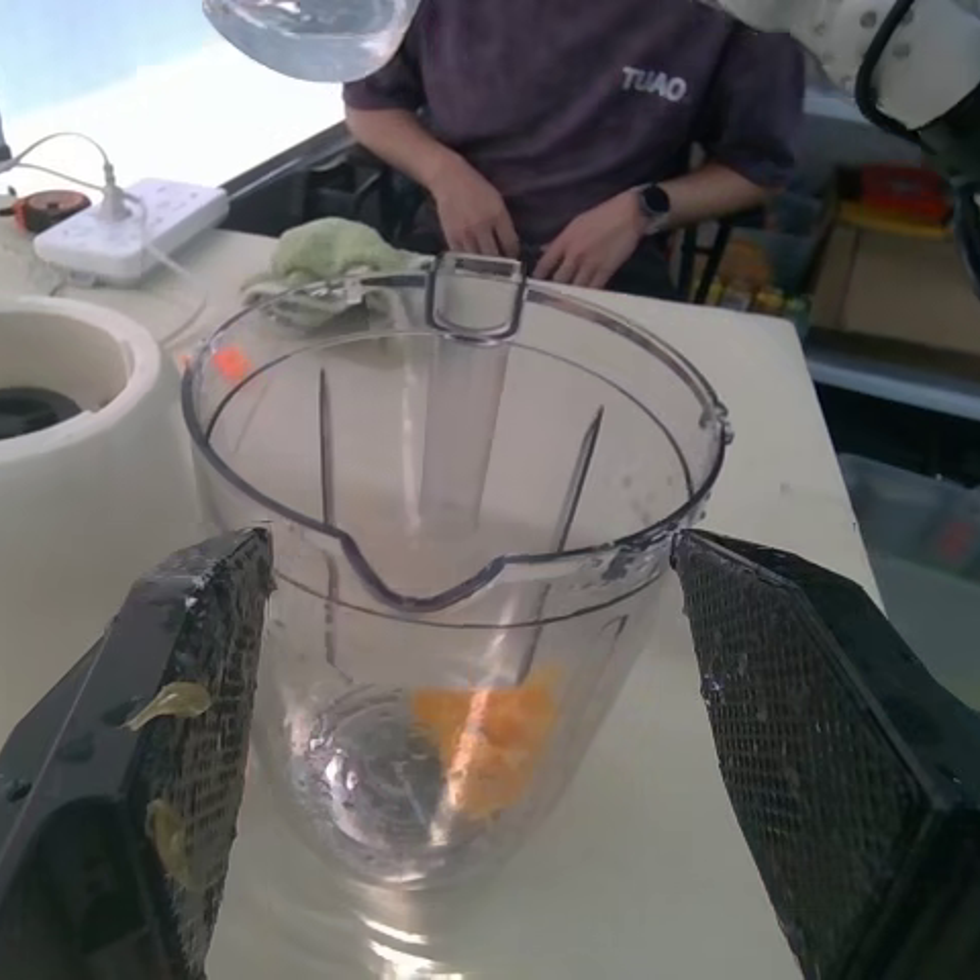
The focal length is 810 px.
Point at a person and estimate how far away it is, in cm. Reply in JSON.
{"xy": [603, 105], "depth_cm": 95.8}
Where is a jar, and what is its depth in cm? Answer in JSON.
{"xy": [460, 593], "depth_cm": 14.4}
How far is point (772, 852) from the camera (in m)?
0.08
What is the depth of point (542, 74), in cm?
95.7
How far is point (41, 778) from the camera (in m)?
0.06
